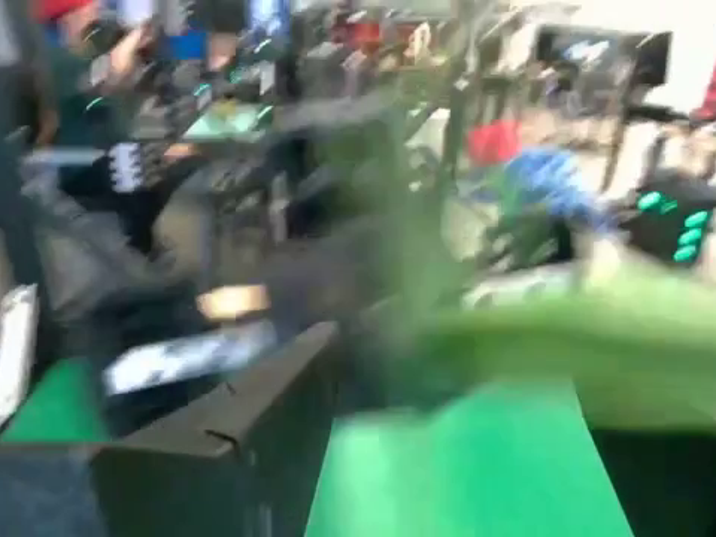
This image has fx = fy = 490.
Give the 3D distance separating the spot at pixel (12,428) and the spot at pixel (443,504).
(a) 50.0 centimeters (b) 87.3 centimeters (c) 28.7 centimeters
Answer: a
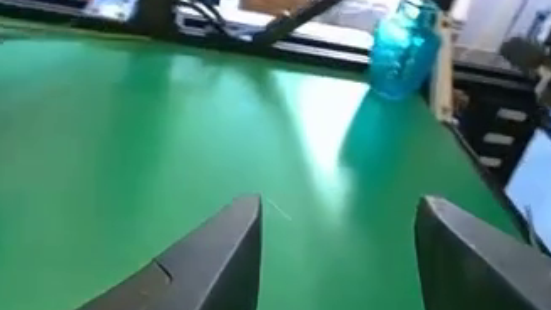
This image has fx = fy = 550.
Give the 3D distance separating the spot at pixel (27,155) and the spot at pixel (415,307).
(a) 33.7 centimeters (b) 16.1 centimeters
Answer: a
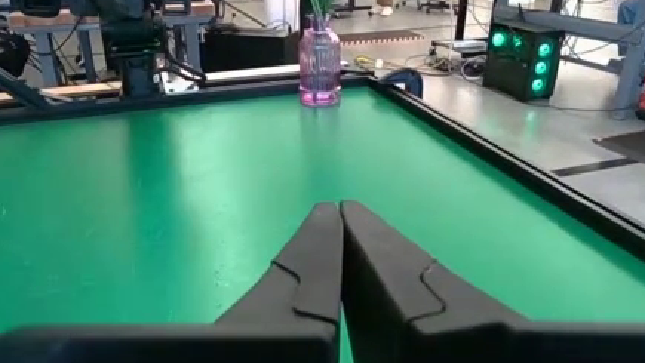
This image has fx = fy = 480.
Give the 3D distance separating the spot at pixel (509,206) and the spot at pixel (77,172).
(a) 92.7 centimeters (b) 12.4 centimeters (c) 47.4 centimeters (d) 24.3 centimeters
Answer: c
